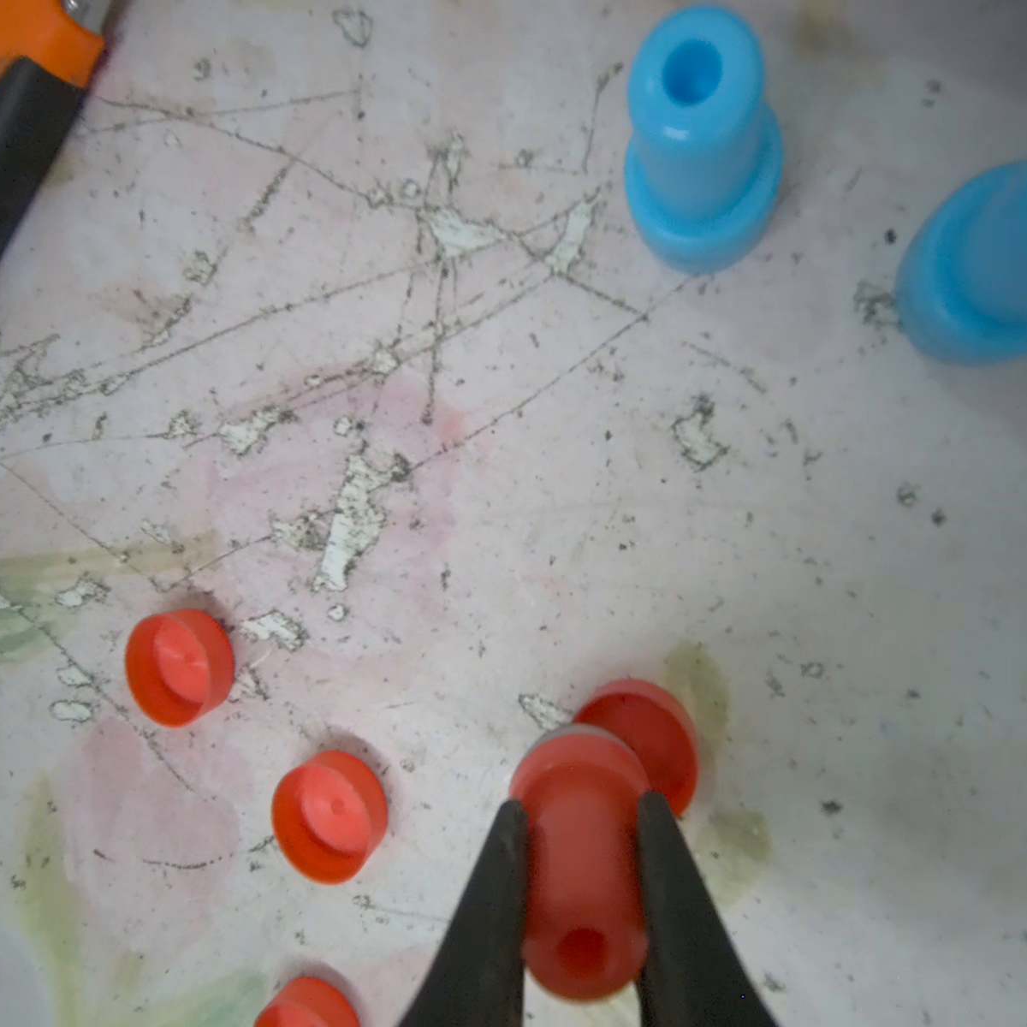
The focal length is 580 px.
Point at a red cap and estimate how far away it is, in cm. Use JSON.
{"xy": [327, 797], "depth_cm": 13.8}
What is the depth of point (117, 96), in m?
0.142
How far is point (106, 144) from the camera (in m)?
0.144
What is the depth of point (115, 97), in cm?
14.2
